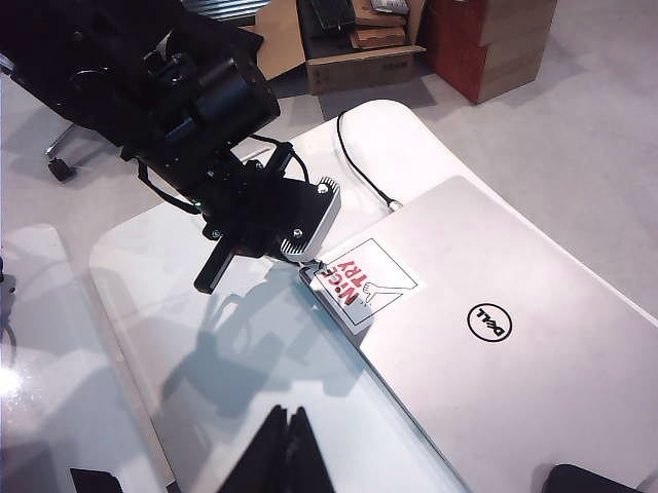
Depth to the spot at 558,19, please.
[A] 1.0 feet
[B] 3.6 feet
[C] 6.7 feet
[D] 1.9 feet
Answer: C
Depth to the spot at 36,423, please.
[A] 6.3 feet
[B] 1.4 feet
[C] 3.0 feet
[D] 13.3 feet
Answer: B
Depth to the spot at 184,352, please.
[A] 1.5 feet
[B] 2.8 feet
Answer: A
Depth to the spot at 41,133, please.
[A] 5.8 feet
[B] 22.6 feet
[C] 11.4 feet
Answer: A
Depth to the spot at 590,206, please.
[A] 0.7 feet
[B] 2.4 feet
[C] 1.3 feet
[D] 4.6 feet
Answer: D
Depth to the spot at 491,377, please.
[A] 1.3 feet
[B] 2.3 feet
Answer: A
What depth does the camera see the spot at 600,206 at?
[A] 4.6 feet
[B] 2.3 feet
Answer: A
